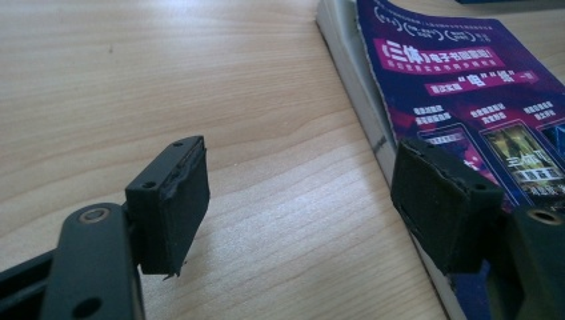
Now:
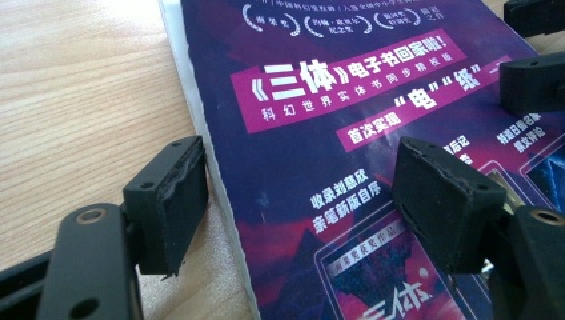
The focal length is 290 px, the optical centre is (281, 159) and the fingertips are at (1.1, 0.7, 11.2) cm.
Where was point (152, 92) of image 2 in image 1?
[308, 47]
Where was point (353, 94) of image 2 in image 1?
[433, 69]
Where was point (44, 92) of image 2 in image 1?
[246, 33]
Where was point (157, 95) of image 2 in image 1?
[311, 49]
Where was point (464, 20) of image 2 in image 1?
[503, 46]
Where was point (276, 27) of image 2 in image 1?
[389, 23]
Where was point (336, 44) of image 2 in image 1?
[422, 41]
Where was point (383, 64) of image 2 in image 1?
[451, 58]
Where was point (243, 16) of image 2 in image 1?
[374, 12]
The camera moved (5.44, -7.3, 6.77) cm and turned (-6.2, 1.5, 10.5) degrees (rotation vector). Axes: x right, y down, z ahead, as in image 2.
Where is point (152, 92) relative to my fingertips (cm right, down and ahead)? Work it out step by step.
In image 1: (308, 47)
Lens distortion: small
Without the rotation = (308, 47) rotated by (6.2, -1.5, -10.5) degrees = (277, 7)
Shift in x = 277 − 152 = 125 px
Pixels from centre = 277 − 281 = -4 px
Depth = (focal length × move right − pixels from centre × move ahead) ÷ shift = (290 × 5.44 − (-4) × 6.77) ÷ 125 = (1577.6 − (-27.08)) ÷ 125 = 1604.68 ÷ 125 = 12.8 cm
Right of the camera = (x − centre x) × depth ÷ focal length = (152 − 281) × 12.8 ÷ 290 = -5.7 cm
Down from the camera = (y − centre y) × depth ÷ focal length = (92 − 159) × 12.8 ÷ 290 = -3.0 cm
Offset = (right, down, depth) − fingertips = (-5.7, -3.0, 12.8) − (1.1, 0.7, 11.2) = (-6.8, -3.7, 1.6) cm
Would the fingertips close on that exact spot? no
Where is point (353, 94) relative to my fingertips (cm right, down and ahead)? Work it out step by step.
In image 1: (433, 69)
Lens distortion: small
Without the rotation = (433, 69) rotated by (6.2, -1.5, -10.5) degrees = (408, 8)
Shift in y = 8 − 94 = -86 px
Pixels from centre = 8 − 159 = -151 px
Depth = (focal length × move down − pixels from centre × move ahead) ÷ shift = (290 × (-7.3) − (-151) × 6.77) ÷ (-86) = (-2117 − (-1022.27)) ÷ (-86) = -1094.73 ÷ (-86) = 12.7 cm
Right of the camera = (x − centre x) × depth ÷ focal length = (353 − 281) × 12.7 ÷ 290 = 3.2 cm
Down from the camera = (y − centre y) × depth ÷ focal length = (94 − 159) × 12.7 ÷ 290 = -2.8 cm
Offset = (right, down, depth) − fingertips = (3.2, -2.8, 12.7) − (1.1, 0.7, 11.2) = (2.1, -3.5, 1.5) cm
Would the fingertips close on that exact spot? no
